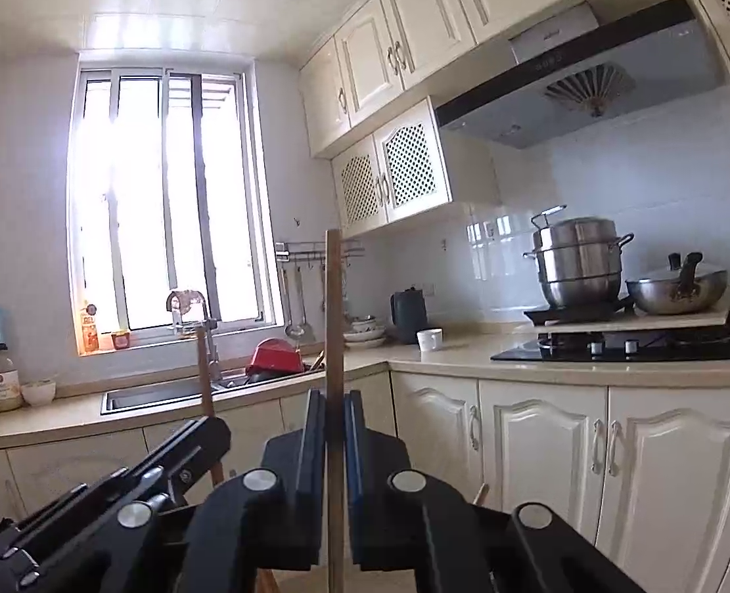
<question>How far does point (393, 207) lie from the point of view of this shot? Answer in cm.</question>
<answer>The depth of point (393, 207) is 175.4 centimetres.</answer>
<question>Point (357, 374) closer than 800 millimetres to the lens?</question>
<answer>no</answer>
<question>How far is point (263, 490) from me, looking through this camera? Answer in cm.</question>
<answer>The camera sees point (263, 490) at a depth of 7.0 centimetres.</answer>
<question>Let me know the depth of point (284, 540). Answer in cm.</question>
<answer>The estimated depth of point (284, 540) from the camera is 6.3 centimetres.</answer>
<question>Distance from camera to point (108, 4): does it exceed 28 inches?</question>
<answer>yes</answer>
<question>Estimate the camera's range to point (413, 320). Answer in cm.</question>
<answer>In camera coordinates, point (413, 320) has a depth of 177.5 centimetres.</answer>
